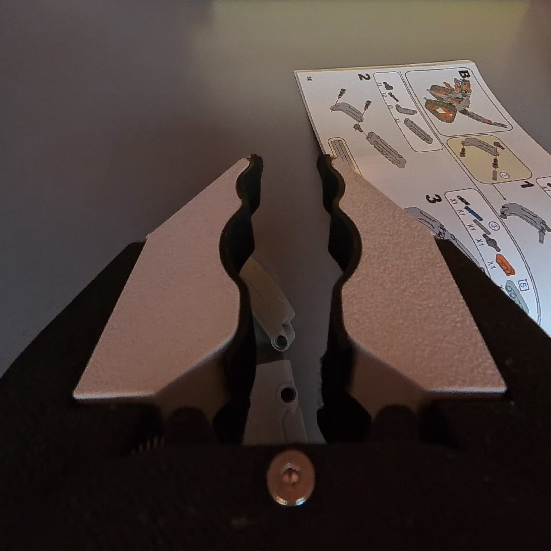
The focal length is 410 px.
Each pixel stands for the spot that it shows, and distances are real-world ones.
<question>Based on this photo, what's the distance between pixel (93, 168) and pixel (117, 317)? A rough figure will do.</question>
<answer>~0.14 metres</answer>
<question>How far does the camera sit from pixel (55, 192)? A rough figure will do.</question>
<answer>~0.19 metres</answer>
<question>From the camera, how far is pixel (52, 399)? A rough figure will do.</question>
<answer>~0.07 metres</answer>
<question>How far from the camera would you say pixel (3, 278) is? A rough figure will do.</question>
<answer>~0.17 metres</answer>
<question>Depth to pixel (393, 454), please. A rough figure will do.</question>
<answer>~0.06 metres</answer>
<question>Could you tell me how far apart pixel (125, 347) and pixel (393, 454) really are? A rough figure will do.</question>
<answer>~0.05 metres</answer>
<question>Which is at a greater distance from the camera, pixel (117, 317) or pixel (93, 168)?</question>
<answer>Pixel (93, 168)</answer>
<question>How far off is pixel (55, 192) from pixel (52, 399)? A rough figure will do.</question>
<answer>~0.15 metres</answer>
